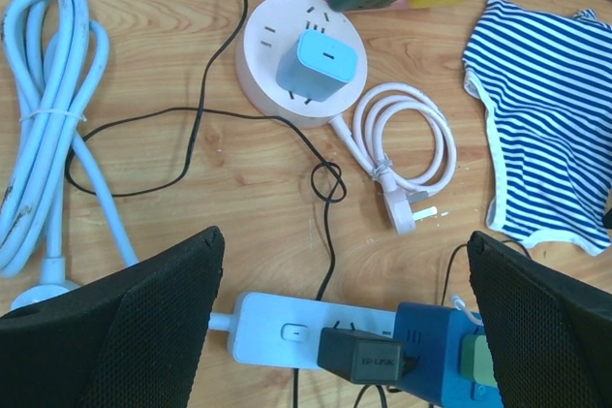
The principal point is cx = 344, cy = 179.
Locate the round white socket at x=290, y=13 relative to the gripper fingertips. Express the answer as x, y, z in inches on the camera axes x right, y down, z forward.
[-1.6, -5.7, 6.5]
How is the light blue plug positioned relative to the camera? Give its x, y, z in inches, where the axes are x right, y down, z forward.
[-0.7, -2.9, 10.6]
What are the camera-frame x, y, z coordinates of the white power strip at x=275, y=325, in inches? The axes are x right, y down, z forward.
[-1.8, 3.7, 10.6]
